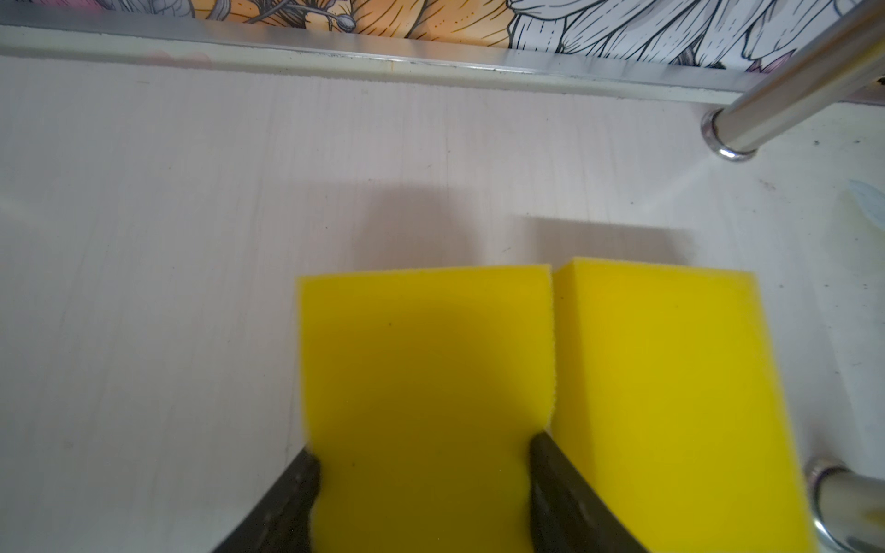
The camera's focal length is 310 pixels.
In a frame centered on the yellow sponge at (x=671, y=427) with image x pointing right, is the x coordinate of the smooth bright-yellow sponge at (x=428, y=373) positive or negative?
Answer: Negative.
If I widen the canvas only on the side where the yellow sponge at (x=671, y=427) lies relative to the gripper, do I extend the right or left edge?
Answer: Right.
